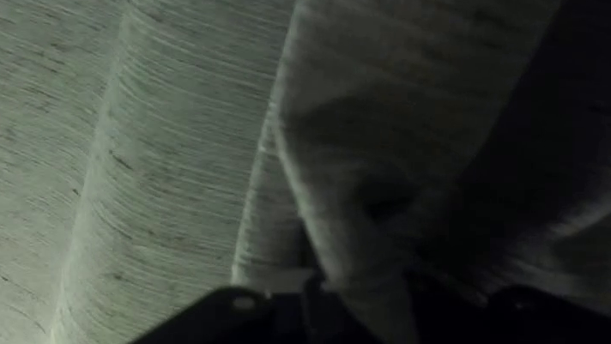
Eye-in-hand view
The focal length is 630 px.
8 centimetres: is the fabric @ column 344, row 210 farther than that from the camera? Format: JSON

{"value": true}

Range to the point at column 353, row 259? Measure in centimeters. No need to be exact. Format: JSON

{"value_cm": 12}

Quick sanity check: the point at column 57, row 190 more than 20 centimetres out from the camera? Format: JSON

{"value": true}

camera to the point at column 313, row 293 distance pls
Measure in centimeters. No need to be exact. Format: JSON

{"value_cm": 13}

